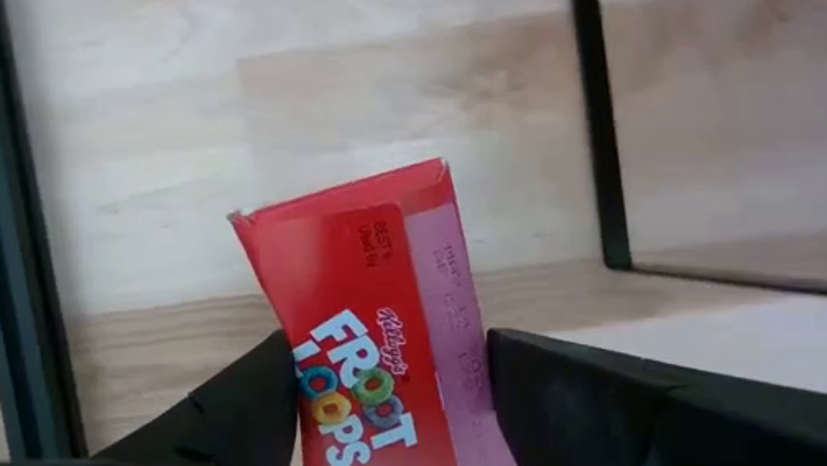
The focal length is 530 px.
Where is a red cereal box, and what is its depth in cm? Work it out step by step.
Position in the image: (355, 249)
Endpoints: (300, 378), (481, 330)
Size in the image = √((481 − 300)² + (378 − 330)²) = 187 px
Actual size ≈ 3.5 cm
Depth = focal length × actual size ÷ size in the image = 530 × 3.5 ÷ 187 = 9.9 cm
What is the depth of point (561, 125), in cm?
21.4
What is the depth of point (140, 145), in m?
0.21
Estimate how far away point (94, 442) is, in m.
0.22
